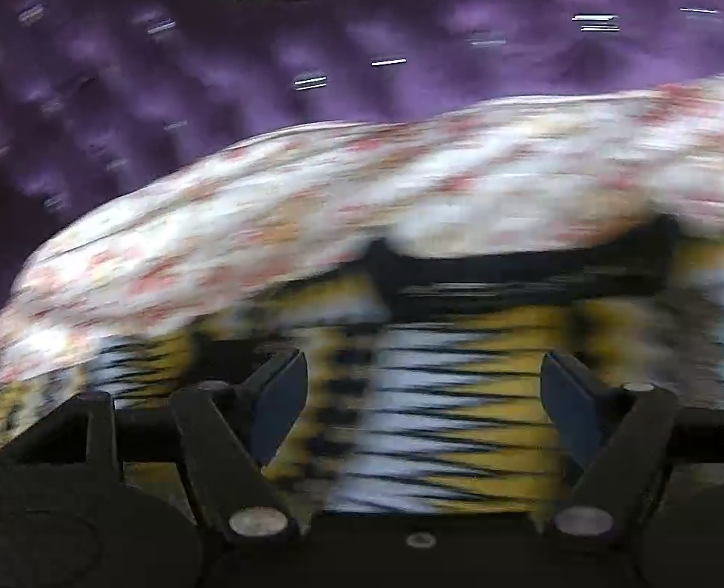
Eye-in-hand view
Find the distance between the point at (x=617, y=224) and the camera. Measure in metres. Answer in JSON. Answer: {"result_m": 0.276}
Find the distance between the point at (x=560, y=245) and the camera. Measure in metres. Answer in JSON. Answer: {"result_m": 0.286}
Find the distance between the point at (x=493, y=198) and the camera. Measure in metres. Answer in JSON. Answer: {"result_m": 0.336}
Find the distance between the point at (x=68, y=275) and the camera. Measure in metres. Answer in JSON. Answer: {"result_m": 0.525}
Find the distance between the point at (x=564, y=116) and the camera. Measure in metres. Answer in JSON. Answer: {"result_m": 0.361}
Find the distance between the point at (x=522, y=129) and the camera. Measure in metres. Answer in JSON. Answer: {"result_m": 0.367}
